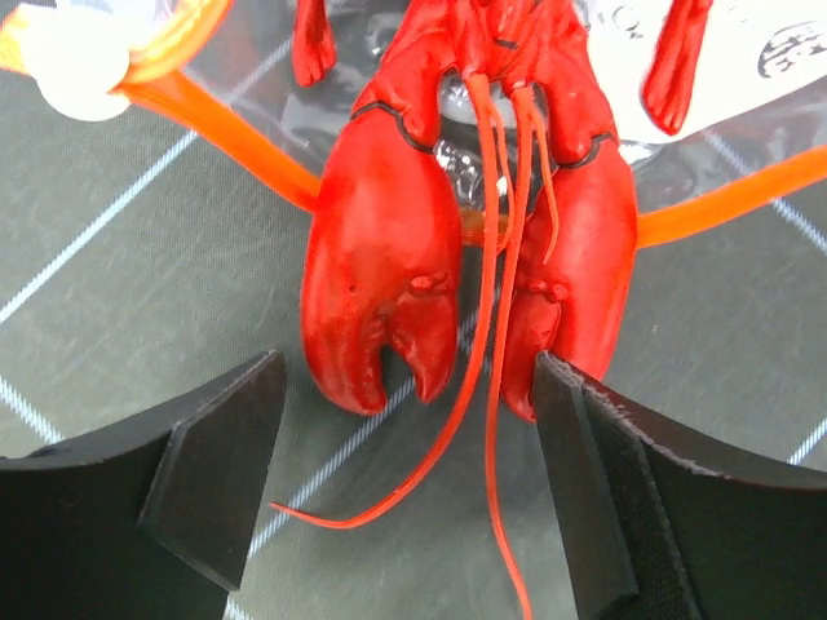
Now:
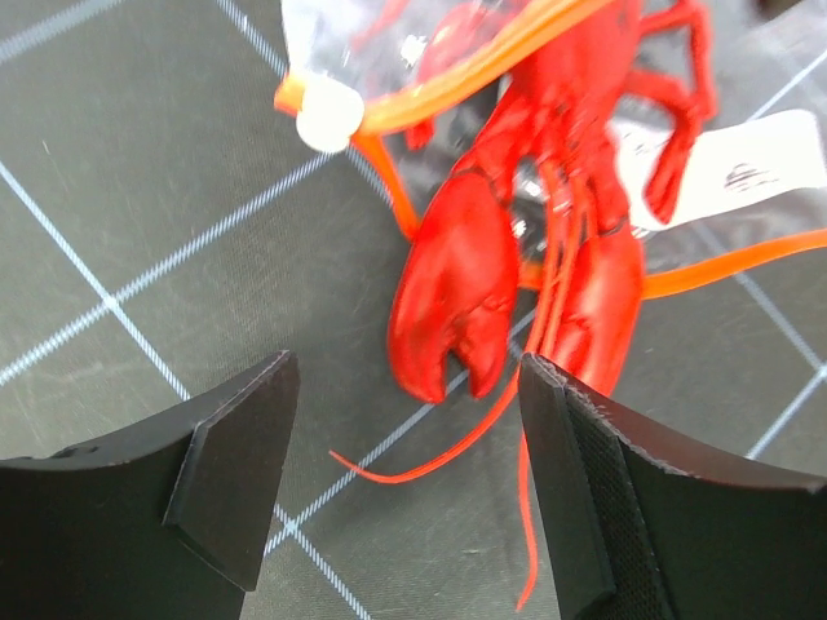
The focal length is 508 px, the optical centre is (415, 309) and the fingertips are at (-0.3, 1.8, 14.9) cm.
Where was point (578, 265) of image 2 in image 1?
[538, 214]
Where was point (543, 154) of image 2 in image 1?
[469, 65]
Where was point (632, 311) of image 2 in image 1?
[625, 269]
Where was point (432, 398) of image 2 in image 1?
[368, 409]
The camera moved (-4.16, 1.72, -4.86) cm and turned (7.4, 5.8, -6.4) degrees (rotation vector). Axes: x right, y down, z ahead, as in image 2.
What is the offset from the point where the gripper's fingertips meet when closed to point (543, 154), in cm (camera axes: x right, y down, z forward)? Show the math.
Same point in image 1: (469, 65)
Lens distortion: small
Corrected for the turn = (469, 65) rotated by (-7.4, -5.8, 6.4) degrees = (438, 147)
Disparity in x = 438 - 543 = -105 px
Pixels from centre = 438 - 415 = 23 px
Depth = (focal length * move right - pixels from centre * move ahead) / disparity = (508 * (-4.16) - 23 * (-4.86)) / (-105) = (-2113.28 - (-111.78)) / (-105) = -2001.5 / (-105) = 19.1 cm
Right of the camera = (x - centre x) * depth / focal length = (543 - 415) * 19.1 / 508 = 4.8 cm
Down from the camera = (y - centre y) * depth / focal length = (154 - 309) * 19.1 / 508 = -5.8 cm
From the fingertips = (right, down, depth) - fingertips = (4.8, -5.8, 19.1) - (-0.3, 1.8, 14.9) = (5.1, -7.6, 4.2) cm
Between the fingers? no
